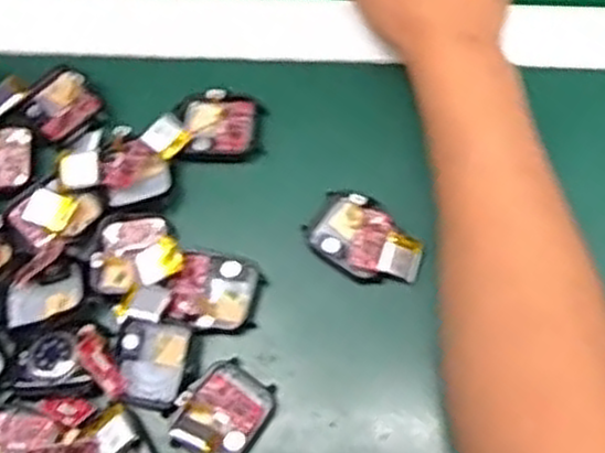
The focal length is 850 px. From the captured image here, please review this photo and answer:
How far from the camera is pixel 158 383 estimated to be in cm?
42.3

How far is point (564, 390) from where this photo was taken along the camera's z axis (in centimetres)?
33.8

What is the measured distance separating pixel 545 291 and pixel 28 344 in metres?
0.246

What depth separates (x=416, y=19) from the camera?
0.418m

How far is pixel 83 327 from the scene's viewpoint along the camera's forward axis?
1.392 ft

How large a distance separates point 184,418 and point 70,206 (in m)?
0.122

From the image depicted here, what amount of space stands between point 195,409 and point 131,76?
184mm

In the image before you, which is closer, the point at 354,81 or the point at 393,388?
the point at 393,388

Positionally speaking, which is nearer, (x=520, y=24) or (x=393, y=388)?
(x=393, y=388)

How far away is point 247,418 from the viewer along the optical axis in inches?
16.02

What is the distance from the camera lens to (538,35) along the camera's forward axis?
462mm

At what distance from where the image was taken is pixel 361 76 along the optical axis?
47.1 centimetres

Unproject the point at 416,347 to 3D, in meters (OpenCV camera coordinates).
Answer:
(0.057, 0.060, 0.421)

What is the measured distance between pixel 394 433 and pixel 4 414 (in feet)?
0.602

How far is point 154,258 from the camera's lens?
432 millimetres

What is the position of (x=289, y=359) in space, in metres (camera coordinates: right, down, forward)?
(-0.006, 0.066, 0.428)

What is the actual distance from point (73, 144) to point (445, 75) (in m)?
0.199

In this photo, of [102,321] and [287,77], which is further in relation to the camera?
[287,77]

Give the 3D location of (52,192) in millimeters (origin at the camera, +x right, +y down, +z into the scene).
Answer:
(-126, -18, 447)

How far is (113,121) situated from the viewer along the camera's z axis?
464 mm

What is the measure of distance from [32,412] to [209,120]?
167mm
